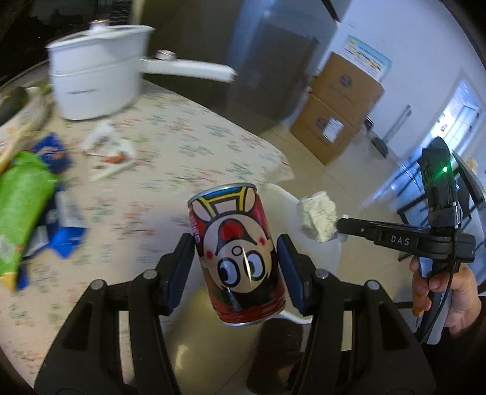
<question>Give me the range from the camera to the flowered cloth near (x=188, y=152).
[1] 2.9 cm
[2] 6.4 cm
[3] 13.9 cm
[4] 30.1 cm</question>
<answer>4</answer>
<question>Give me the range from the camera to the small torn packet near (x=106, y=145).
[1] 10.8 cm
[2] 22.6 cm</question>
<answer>2</answer>
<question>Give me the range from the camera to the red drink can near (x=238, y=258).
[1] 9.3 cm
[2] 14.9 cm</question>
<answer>1</answer>
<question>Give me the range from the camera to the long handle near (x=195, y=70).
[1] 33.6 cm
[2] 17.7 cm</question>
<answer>1</answer>
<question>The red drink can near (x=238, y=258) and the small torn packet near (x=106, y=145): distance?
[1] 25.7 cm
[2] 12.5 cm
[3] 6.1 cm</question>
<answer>1</answer>
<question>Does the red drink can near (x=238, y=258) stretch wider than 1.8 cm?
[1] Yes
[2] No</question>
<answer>1</answer>
